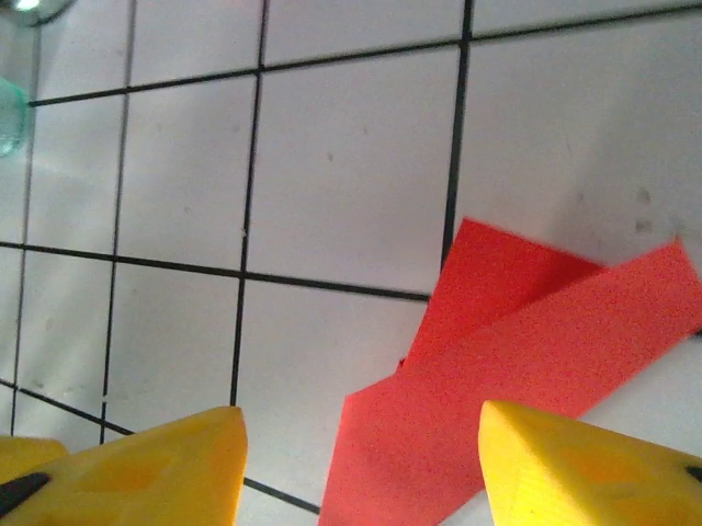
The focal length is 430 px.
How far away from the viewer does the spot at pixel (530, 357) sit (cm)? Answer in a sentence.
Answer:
It's 14.4 cm away.
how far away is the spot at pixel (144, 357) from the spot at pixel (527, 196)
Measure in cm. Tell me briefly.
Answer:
21.6 cm
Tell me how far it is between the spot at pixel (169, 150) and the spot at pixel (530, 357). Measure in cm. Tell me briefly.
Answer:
approx 20.8 cm
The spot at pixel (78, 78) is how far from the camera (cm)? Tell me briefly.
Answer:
27.7 cm.
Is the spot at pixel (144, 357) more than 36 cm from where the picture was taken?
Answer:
no
